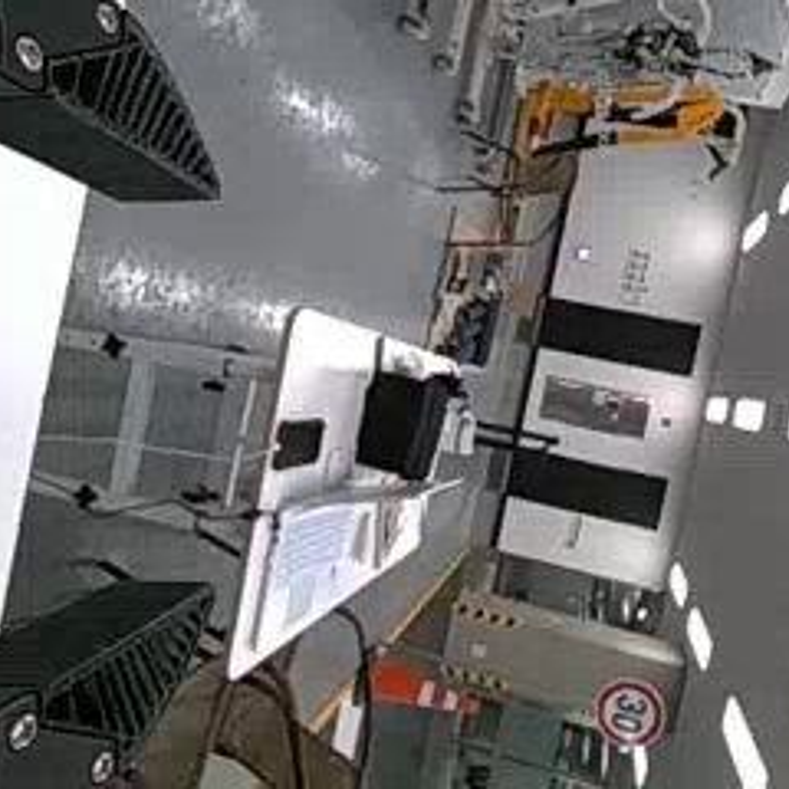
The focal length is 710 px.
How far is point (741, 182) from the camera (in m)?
9.276
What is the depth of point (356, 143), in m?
2.865
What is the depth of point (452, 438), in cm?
164.0
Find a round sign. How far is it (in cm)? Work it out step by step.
Pixel: (629, 715)
Edge pixels: (596, 711), (665, 711)
Apparent size = 665 − 596 = 69 px
Physical size ≈ 44.2 cm
Distance = focal length × physical size ÷ apparent size = 710 × 44.2 ÷ 69 = 454.8 cm
